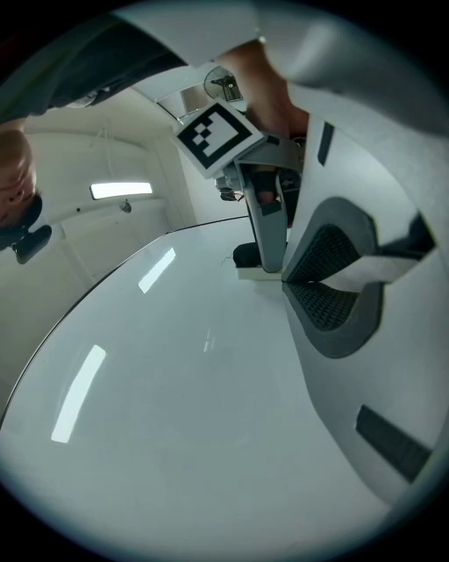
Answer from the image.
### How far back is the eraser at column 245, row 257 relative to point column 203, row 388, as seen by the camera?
7.1 cm

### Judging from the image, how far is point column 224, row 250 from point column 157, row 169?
405.1 cm

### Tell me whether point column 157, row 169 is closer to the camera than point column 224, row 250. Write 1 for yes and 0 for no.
0

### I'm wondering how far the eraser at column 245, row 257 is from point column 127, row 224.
295.0 cm

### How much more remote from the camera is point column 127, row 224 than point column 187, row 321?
198.9 cm

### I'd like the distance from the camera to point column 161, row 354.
12.5 cm

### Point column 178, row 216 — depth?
330.9 cm

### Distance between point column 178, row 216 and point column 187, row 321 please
382.4 cm

